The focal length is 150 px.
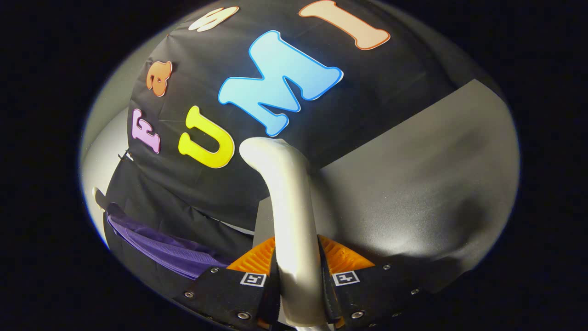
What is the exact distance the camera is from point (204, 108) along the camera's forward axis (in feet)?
1.50

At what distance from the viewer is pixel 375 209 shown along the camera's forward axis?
130 millimetres

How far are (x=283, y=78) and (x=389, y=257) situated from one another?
1.672 ft

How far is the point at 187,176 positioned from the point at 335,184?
0.89m

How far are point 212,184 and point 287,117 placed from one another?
618mm

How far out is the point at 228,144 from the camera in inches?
22.55

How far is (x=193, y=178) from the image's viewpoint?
0.73 metres

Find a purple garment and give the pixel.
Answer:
(161, 246)

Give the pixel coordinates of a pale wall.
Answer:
(103,137)

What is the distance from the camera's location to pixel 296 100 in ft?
1.40

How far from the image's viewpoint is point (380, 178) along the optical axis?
14.3 cm

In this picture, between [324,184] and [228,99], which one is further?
[228,99]

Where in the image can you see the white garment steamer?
(289, 197)

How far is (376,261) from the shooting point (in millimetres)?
99

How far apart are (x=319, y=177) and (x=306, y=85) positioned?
34.7cm

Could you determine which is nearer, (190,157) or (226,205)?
(190,157)

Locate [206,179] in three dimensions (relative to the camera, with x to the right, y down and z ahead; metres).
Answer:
(-0.529, 0.056, 0.741)

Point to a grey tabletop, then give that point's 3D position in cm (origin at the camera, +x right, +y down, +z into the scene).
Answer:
(413, 184), at (10.7, 1.4, 11.0)

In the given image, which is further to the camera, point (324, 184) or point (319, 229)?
point (324, 184)

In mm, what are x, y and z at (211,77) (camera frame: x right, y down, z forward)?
(-310, -381, 357)

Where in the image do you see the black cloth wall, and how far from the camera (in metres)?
(390, 82), 0.329 metres

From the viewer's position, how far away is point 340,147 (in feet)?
1.76
